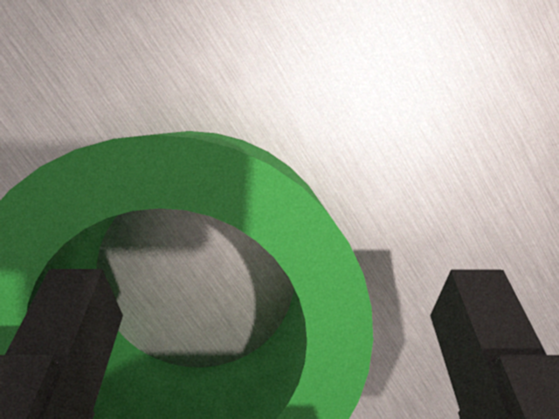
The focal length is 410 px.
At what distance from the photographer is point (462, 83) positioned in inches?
5.79

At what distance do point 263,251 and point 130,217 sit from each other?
0.051 m

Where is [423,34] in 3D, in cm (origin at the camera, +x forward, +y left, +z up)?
(14.3, -5.0, 6.1)

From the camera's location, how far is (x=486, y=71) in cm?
14.6

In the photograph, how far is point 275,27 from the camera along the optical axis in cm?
14.1

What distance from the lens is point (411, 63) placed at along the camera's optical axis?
0.145 metres

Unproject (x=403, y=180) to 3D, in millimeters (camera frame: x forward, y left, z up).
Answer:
(154, -46, 11)

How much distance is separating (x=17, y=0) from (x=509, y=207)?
7.44 inches

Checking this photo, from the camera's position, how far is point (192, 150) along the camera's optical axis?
10.1cm

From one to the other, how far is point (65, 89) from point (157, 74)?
3.3cm

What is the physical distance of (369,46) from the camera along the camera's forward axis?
14.3 centimetres

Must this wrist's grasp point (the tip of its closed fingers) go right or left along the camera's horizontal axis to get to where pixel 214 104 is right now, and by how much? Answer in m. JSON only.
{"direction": "left", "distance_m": 0.022}

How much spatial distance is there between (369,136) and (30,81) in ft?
0.394

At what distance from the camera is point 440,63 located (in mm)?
145

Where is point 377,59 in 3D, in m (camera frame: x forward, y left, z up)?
(0.144, -0.034, 0.053)

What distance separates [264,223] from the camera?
0.347ft

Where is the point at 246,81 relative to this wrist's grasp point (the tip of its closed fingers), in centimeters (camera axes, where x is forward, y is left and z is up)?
(2.9, 1.1, 6.8)

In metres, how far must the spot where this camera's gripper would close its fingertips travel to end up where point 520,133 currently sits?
0.109

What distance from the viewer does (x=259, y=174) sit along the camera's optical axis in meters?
0.103

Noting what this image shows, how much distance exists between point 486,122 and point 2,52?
6.75 inches

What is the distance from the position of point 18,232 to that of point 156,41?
0.253 ft
